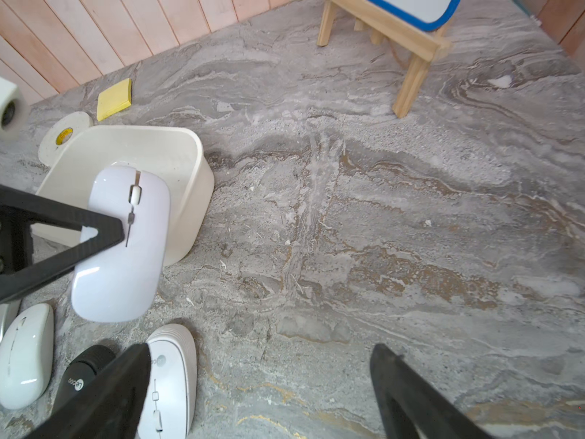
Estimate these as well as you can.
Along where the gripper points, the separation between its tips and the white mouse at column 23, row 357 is 4.8 inches.
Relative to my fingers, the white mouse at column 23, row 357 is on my left.
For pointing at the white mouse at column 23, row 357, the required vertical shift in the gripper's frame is down.
